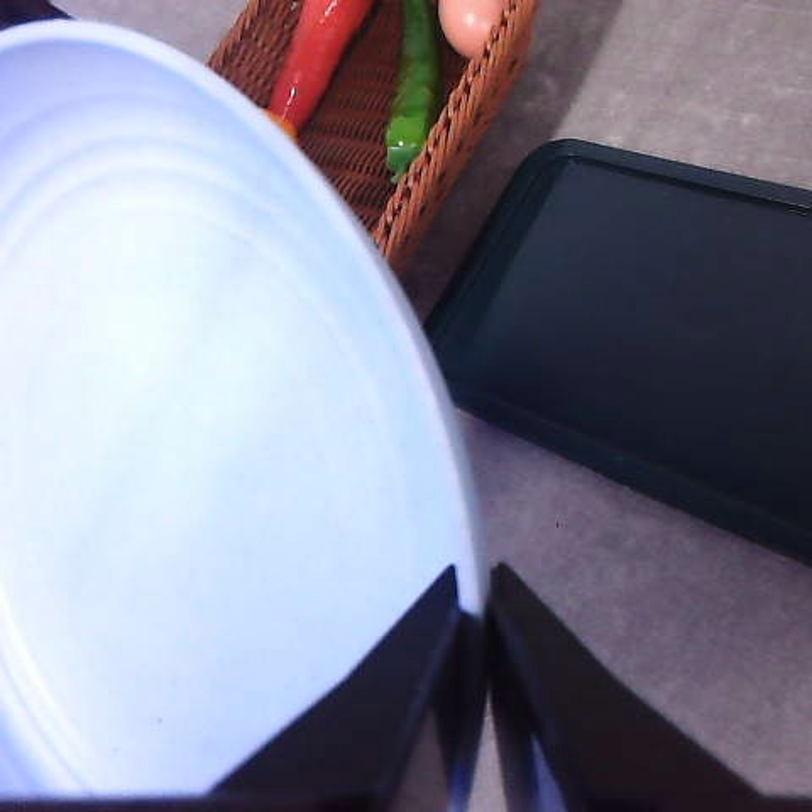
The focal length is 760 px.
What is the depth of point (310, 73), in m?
0.477
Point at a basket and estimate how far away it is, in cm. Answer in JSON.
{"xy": [342, 139], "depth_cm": 48.3}
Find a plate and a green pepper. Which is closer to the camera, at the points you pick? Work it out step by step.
Plate: at (195, 469), depth ≈ 17.9 cm
Green pepper: at (416, 100), depth ≈ 42.8 cm
Compare the depths: 17.9 < 42.8
Closer: plate
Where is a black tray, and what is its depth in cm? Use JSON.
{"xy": [762, 354], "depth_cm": 33.8}
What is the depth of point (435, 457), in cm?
10.7
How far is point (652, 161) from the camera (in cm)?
40.3
